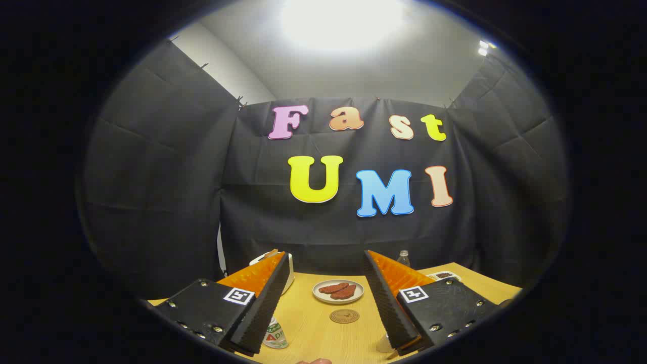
Tell me which of the spot at pixel (221, 142) and the spot at pixel (317, 84) sits nearer to the lens.
A: the spot at pixel (317, 84)
B: the spot at pixel (221, 142)
B
Could you check if the spot at pixel (287, 182) is closer to the camera than 600 millimeters?
A: Yes
B: No
B
Tell me the distance from the camera to the spot at pixel (344, 159).
A: 314 millimeters
B: 955 millimeters
C: 659 millimeters
D: 455 millimeters
B
What's the z-distance of the spot at pixel (364, 164) from the camera?
A: 932 millimeters
B: 3202 millimeters
C: 1728 millimeters
D: 5935 millimeters
A
Estimate how far from the lens the spot at pixel (241, 260) is.
A: 2193 millimeters
B: 524 millimeters
C: 844 millimeters
D: 1361 millimeters
C
Judge whether the spot at pixel (342, 65) lies more than 800 millimeters away from the camera.
A: Yes
B: No
A
